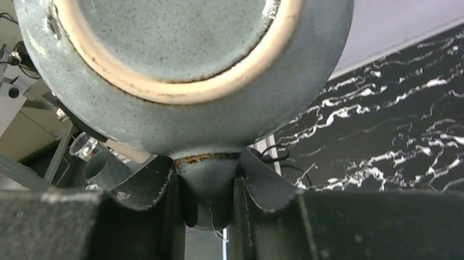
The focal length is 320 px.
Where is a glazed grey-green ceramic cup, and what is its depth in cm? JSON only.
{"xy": [185, 23], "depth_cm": 7.5}
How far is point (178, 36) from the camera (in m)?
0.08
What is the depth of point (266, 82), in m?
0.08
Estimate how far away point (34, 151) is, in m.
2.83
